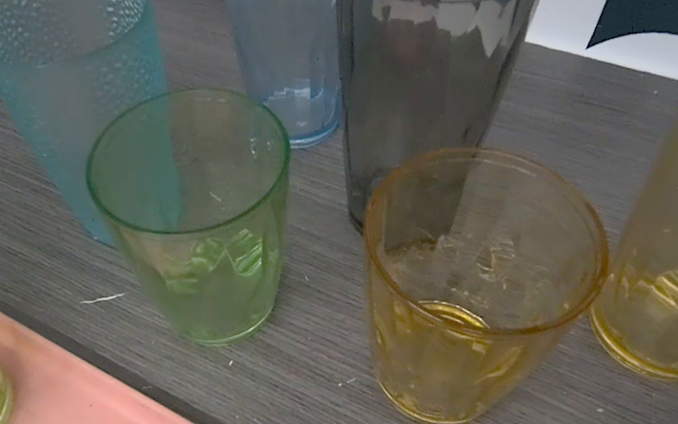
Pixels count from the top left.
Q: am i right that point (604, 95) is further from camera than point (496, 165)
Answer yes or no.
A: Yes
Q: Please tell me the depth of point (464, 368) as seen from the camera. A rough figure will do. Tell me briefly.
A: Along the camera's viewing axis, point (464, 368) is 190mm out.
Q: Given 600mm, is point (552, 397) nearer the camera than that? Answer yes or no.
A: Yes
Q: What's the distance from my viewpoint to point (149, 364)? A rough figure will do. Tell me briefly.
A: In this image, the depth of point (149, 364) is roughly 257mm.
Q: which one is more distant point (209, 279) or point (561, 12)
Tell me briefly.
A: Of point (209, 279) and point (561, 12), the more distant from the viewpoint is point (561, 12).
